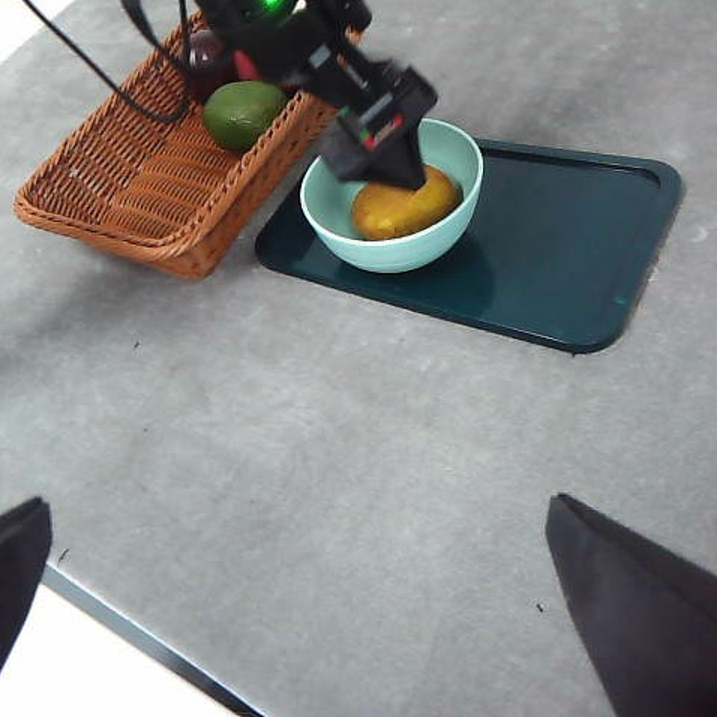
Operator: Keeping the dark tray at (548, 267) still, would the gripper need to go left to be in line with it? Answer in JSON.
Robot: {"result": false}
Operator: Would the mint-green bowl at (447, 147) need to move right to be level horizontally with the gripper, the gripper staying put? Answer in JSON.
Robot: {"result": false}
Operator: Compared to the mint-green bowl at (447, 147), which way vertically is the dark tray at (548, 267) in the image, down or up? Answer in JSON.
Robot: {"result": "down"}
